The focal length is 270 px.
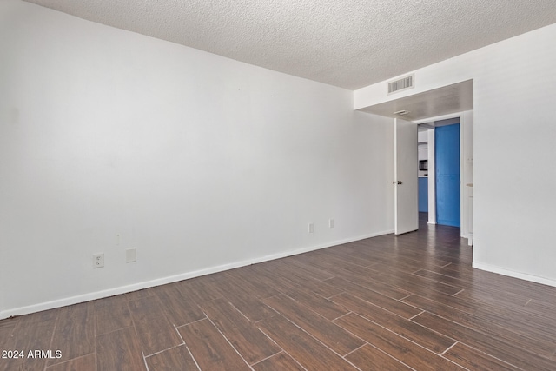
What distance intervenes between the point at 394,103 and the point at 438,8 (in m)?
1.91

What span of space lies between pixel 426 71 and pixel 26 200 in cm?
446

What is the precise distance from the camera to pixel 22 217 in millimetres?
2178

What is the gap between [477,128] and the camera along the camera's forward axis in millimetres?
3086

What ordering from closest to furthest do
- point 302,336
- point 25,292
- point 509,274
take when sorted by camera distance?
point 302,336, point 25,292, point 509,274

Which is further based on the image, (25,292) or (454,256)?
(454,256)

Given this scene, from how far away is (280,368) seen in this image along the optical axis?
1512mm

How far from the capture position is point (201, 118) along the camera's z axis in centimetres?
299

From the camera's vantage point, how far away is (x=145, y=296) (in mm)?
2484

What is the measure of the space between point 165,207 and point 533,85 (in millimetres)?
3919

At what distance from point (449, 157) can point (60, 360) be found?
666cm

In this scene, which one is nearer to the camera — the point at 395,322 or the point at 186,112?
the point at 395,322

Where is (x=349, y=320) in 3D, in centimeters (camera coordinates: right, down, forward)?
(53, 100, 201)

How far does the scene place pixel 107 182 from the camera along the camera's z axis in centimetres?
250

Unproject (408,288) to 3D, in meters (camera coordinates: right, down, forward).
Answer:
(1.24, 0.97, 2.56)

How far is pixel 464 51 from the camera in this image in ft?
10.1

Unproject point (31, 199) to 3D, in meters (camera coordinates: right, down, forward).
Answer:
(-2.02, 0.11, 2.21)

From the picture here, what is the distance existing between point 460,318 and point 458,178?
14.7 feet

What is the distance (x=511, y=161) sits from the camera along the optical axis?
2852mm

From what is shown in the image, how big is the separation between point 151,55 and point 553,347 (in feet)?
12.8

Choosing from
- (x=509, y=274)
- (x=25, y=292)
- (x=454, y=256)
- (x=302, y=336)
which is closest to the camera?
(x=302, y=336)

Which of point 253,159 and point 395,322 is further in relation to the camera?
point 253,159

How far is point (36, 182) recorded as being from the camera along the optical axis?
223 centimetres
